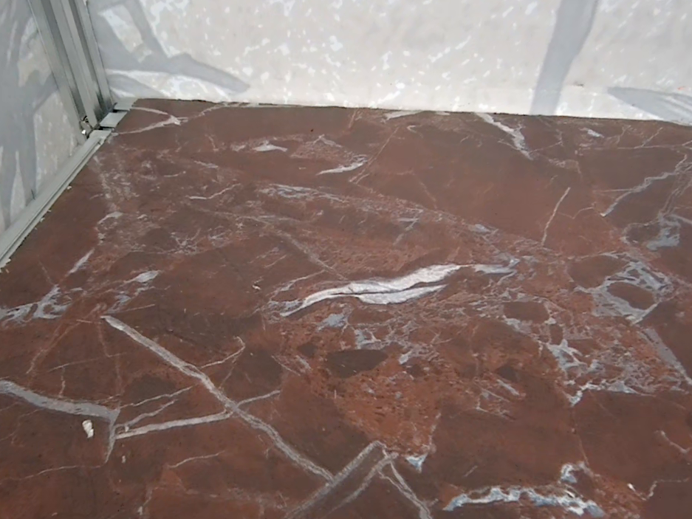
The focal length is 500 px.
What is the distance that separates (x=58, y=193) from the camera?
321 millimetres

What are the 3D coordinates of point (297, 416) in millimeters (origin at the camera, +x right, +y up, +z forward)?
(-22, -64, 209)

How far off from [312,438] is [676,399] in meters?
0.154

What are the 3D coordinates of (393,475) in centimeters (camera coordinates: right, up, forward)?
(1.7, -8.0, 19.3)

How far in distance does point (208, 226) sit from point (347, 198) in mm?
89

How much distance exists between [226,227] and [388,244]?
97 mm

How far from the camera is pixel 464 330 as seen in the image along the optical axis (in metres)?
0.250

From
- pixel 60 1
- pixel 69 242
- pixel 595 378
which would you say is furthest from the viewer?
pixel 60 1

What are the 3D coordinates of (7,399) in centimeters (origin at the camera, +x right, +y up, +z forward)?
(-15.6, -6.0, 20.3)

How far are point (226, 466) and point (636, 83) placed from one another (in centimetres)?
40.5

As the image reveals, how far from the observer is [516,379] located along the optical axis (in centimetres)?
23.0

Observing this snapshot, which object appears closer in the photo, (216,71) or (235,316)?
(235,316)

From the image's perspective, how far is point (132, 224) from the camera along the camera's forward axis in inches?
11.73

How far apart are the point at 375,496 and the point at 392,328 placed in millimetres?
81

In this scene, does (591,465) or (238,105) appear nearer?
(591,465)

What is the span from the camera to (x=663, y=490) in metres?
0.197

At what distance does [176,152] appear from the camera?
359 millimetres

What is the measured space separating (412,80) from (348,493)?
0.336 metres

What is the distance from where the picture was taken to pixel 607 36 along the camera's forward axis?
1.348ft

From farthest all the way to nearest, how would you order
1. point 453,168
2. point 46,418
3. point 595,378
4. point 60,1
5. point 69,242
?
point 60,1, point 453,168, point 69,242, point 595,378, point 46,418

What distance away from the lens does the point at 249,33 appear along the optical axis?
422mm

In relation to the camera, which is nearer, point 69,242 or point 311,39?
point 69,242

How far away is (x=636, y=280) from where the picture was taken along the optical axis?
28.1 cm
